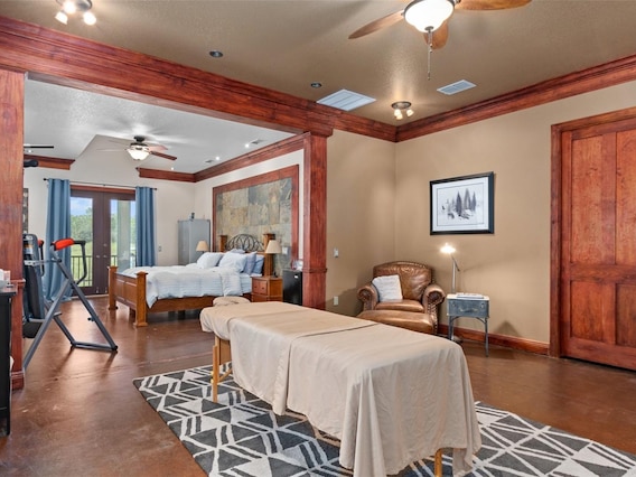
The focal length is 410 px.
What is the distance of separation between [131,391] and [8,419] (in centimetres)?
88

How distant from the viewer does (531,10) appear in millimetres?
3009

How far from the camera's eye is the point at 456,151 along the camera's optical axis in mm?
5315

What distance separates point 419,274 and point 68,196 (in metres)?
7.11

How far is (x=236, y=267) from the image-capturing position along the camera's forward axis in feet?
23.5

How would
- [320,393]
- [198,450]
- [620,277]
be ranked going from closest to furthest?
[320,393], [198,450], [620,277]

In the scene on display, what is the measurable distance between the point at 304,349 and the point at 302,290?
3.14 metres

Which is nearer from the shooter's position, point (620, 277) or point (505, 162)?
point (620, 277)

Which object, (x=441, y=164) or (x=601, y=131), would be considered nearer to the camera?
(x=601, y=131)

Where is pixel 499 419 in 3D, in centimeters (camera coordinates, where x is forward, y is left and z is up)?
(280, -124, -123)

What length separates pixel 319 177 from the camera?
5269mm

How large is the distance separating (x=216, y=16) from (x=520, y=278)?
403cm

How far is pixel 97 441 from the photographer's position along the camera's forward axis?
2472 mm

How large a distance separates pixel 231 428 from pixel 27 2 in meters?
3.27

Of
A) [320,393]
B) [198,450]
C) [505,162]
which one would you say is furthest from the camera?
[505,162]

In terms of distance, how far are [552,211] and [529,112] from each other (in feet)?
3.75

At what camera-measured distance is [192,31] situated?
334 centimetres

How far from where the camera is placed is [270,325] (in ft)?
8.37

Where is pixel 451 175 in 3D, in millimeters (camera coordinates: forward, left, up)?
(5362, -1744, 825)

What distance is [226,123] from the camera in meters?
5.84

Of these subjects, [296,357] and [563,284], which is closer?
[296,357]

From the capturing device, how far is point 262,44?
3.55 meters

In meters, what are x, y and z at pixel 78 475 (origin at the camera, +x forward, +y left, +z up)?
(2.12, 1.22, -1.21)
